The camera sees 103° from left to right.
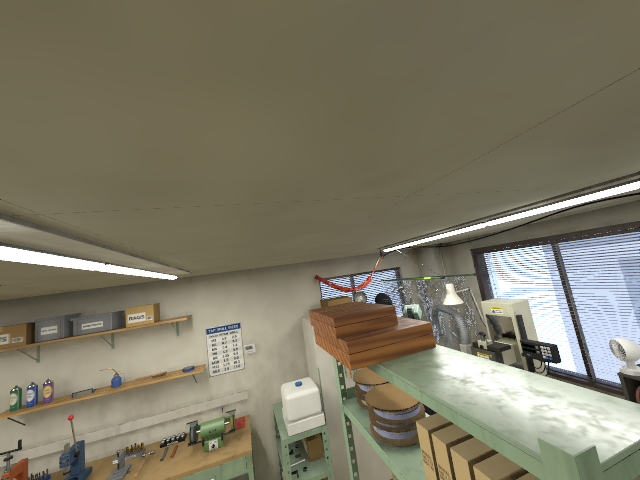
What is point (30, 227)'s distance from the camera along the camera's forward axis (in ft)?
1.816

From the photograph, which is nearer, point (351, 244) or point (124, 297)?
point (351, 244)

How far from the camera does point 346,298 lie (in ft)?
9.466

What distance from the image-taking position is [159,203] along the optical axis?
55.9 cm

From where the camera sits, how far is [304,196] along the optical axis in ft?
2.155

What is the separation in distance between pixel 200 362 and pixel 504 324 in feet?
10.099

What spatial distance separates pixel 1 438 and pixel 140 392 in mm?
1050

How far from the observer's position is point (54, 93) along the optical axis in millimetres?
243

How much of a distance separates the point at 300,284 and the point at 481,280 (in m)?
2.219

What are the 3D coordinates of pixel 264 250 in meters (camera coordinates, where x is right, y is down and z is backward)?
(-0.348, 0.066, -1.584)

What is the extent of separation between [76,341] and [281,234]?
2768mm

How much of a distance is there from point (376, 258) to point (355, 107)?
335.4 cm

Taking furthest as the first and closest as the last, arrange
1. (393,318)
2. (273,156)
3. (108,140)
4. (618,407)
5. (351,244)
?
(351,244) > (393,318) > (618,407) > (273,156) > (108,140)

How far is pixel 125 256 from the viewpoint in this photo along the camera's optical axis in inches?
40.85

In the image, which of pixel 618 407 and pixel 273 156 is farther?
pixel 618 407

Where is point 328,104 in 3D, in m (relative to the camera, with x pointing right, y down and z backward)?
(0.011, -0.170, -0.316)

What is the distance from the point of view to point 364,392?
4.316 feet

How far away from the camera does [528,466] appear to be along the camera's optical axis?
471 millimetres

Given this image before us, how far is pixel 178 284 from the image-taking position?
2.805 metres

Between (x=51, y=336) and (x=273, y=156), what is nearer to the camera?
(x=273, y=156)

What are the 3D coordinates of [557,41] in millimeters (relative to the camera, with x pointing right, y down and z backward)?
(254, -212, -270)

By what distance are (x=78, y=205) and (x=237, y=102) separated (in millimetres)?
455

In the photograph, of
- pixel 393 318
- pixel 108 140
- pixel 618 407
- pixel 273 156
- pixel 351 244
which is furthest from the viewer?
pixel 351 244
